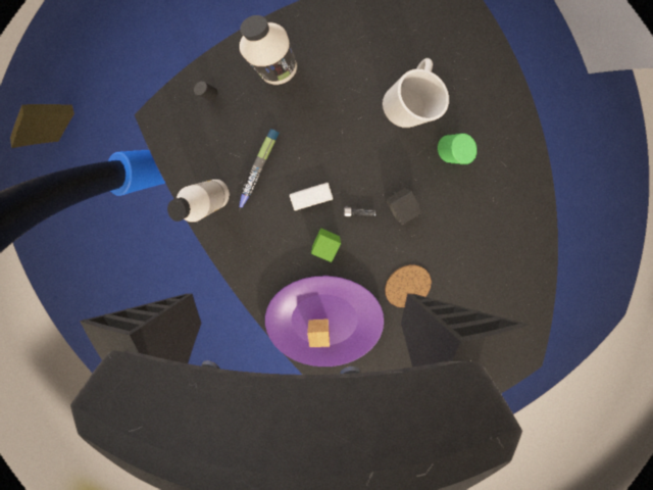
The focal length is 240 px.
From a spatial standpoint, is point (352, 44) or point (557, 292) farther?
point (557, 292)

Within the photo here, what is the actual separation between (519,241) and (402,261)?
0.950 feet

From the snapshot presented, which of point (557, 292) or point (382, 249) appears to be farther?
point (557, 292)

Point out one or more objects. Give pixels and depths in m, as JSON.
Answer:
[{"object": "bolt", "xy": [358, 212], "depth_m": 0.383}, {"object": "cylinder", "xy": [457, 148], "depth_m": 0.304}, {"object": "mug", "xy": [416, 97], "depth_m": 0.320}, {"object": "bottle", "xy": [198, 201], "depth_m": 0.289}, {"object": "block", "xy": [311, 196], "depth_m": 0.369}, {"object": "marker", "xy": [258, 165], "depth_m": 0.351}]

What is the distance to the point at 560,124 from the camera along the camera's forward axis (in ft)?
3.319

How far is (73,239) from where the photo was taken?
1331 mm

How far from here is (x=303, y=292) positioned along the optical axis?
1.432ft

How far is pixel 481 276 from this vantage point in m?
0.439

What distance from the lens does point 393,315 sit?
0.469 metres

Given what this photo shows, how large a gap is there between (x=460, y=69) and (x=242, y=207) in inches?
18.11

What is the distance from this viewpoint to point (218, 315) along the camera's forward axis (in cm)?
154.1

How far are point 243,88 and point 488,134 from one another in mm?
434

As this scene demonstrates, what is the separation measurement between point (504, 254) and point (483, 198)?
0.482 ft

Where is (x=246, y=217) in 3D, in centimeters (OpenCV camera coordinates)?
(-13.7, -4.6, 39.6)

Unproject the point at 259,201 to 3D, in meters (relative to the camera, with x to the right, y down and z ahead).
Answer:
(-0.111, -0.072, 0.387)

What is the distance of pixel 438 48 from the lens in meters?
0.286

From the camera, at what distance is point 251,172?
35.6 cm

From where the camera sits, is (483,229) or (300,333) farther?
(300,333)
